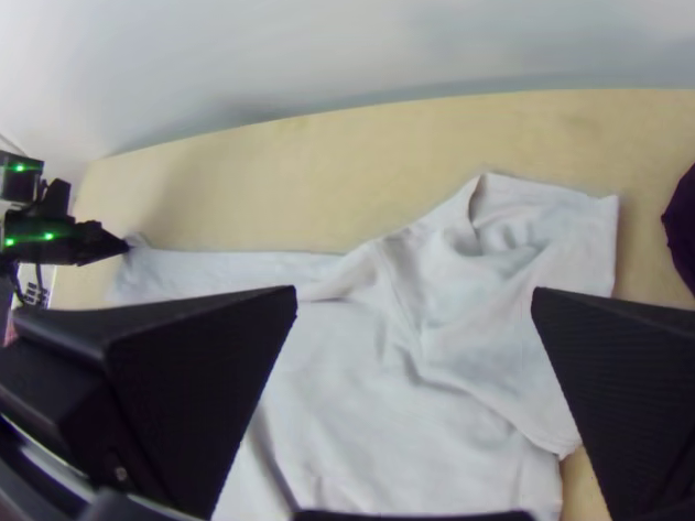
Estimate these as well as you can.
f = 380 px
Between pixel (x=552, y=332) and pixel (x=659, y=271), the one more in the foreground is pixel (x=552, y=332).
Pixel (x=409, y=513) is at a depth of 24 centimetres.
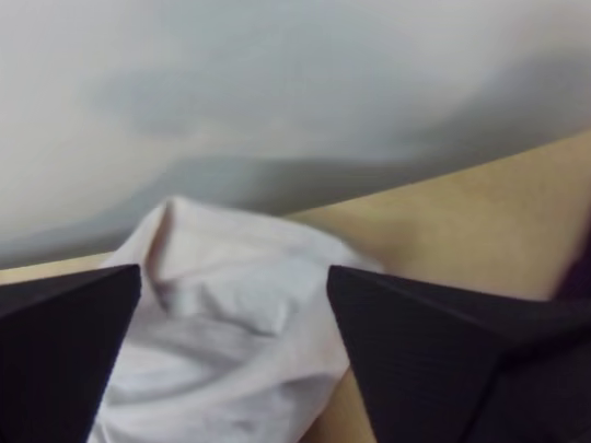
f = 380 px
Between pixel (x=262, y=112) and pixel (x=206, y=184), the one more in the foreground is pixel (x=262, y=112).
Pixel (x=87, y=151) is at a depth of 21 centimetres.
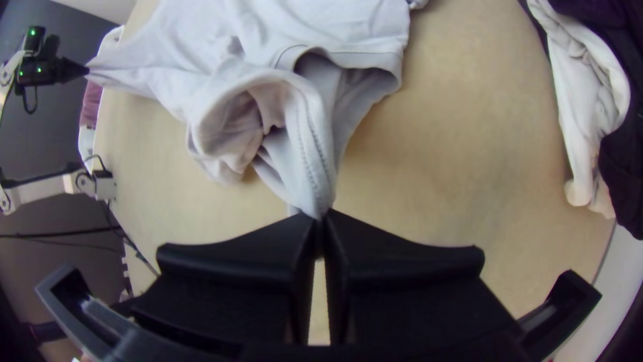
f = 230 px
Between pixel (x=484, y=147) and pixel (x=251, y=216), the one more in the foreground is pixel (x=484, y=147).
Pixel (x=150, y=177) is at a depth of 32 centimetres.
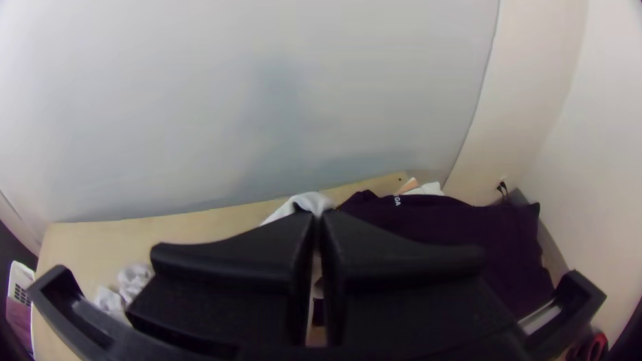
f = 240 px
Between pixel (x=411, y=67) and pixel (x=274, y=56), the one more in the foreground is pixel (x=274, y=56).
Pixel (x=144, y=189) is at a depth of 44 centimetres.
